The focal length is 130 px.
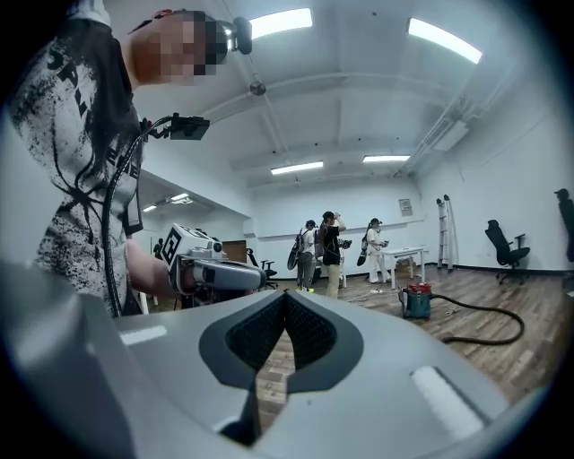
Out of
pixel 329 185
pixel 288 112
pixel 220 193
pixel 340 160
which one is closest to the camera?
pixel 288 112

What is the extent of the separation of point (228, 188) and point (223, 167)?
55.6 centimetres

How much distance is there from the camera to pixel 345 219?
3.795 meters

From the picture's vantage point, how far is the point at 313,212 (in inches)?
158.51

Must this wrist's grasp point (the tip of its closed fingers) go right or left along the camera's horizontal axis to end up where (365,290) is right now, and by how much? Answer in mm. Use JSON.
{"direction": "right", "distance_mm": 1669}

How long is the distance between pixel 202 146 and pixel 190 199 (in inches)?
89.78

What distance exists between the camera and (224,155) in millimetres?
3070

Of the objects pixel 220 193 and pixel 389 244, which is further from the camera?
pixel 389 244

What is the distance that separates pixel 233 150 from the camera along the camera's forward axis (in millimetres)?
2952

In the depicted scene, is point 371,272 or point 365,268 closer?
point 371,272

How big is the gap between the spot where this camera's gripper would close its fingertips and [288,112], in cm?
293.1

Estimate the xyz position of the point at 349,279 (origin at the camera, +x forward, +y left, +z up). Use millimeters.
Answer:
(3511, -1768, -1513)

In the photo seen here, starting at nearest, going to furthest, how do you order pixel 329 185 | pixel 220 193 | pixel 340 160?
pixel 220 193 < pixel 340 160 < pixel 329 185

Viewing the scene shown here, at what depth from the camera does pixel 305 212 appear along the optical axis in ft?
13.388

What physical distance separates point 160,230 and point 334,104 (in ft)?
25.007

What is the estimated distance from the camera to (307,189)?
162.37 inches

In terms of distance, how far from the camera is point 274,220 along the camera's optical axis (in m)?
4.279

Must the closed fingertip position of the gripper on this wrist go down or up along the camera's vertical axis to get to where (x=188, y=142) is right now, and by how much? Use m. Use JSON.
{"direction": "up", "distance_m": 1.613}

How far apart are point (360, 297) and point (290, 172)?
3.573 metres

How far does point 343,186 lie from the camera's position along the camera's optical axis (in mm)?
3884

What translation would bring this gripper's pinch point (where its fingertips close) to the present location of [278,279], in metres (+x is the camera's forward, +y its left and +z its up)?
(4.003, 0.246, -1.628)

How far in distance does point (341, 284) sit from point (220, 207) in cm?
343.4

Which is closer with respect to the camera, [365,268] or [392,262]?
[392,262]

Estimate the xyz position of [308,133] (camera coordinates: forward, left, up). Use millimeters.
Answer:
(2613, -485, 2007)

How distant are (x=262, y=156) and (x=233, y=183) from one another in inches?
41.35

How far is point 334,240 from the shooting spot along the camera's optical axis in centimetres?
183.9

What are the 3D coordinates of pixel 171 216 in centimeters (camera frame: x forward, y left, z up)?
(513.0, 520.7, 41.6)
